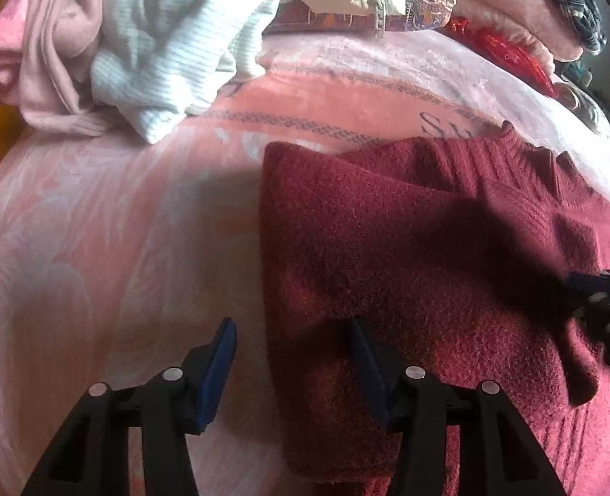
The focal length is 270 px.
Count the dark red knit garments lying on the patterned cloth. One garment
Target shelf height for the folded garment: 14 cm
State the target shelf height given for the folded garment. The target shelf height is 14 cm.
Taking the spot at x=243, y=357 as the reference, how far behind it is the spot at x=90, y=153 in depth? 7.8 cm.
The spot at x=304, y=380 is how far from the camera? 10.7 cm.
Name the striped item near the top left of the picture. It is a piece of light-coloured fabric with pale stripes, possibly a garment.
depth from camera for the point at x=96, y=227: 16.4 cm.
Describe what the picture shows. Black gripper fingers reach over a dark red knit garment lying on a pink and white patterned cloth, with other fabrics piled along the top.
